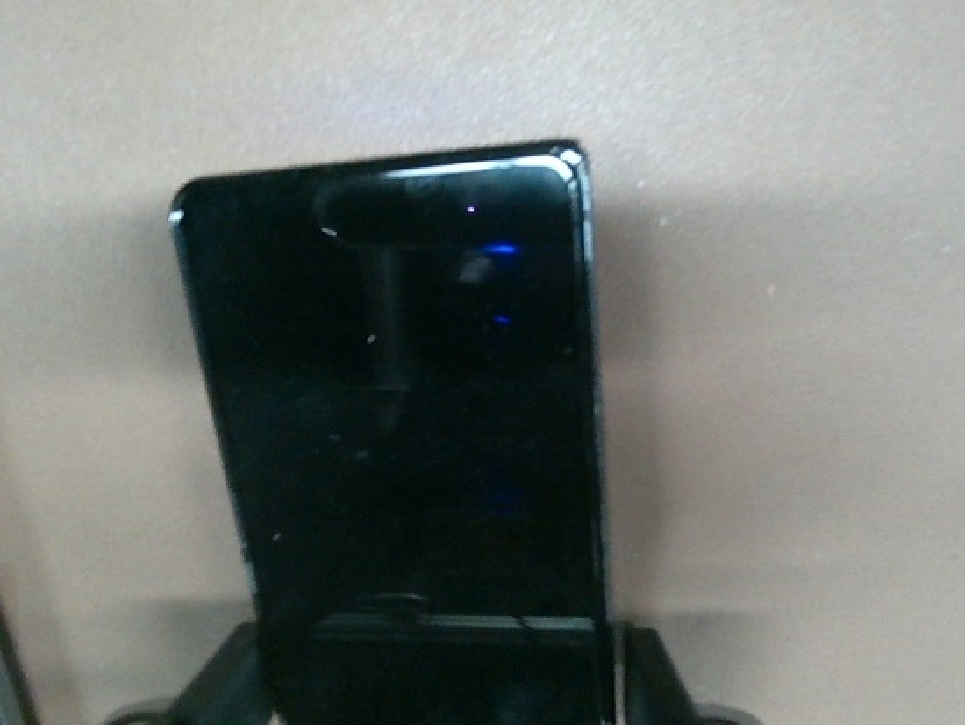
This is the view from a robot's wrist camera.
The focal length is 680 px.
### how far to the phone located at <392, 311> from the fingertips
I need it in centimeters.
8.9 centimeters

